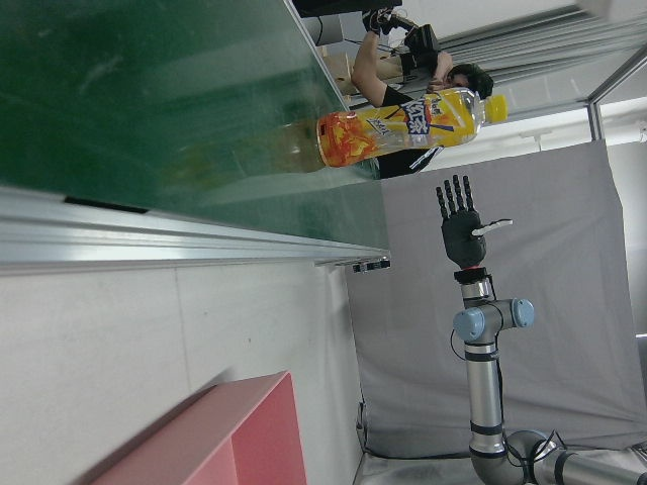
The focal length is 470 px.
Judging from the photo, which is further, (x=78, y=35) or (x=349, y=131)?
(x=349, y=131)

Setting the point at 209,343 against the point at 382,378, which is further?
the point at 382,378

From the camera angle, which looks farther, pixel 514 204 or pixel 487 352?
pixel 514 204

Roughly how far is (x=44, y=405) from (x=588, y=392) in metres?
1.643

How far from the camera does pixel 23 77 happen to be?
13.6 centimetres

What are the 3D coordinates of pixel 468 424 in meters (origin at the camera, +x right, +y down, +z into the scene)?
(0.497, 0.632, 1.610)

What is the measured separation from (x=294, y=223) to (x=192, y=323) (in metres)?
0.276

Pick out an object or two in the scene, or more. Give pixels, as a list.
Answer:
- person (368, 73)

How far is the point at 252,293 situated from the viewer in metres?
0.815

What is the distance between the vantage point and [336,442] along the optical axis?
1226 millimetres

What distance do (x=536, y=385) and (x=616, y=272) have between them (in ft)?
1.499

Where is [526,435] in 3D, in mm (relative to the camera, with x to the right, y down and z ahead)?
(540, 520, 1247)

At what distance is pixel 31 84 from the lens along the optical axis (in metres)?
0.138

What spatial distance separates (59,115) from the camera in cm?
14.7

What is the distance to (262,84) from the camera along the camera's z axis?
36.8 cm

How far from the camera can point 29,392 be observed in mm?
355

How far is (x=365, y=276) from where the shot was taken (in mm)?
1703

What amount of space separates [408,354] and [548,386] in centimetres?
46.9
